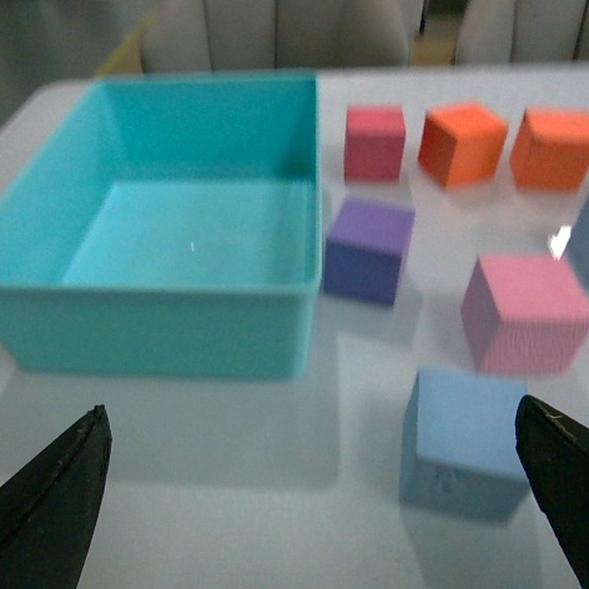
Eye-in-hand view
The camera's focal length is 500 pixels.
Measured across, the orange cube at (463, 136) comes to 80 millimeters.
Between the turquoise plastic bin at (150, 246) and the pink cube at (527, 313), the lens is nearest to the pink cube.
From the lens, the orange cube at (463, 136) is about 477 millimeters away.
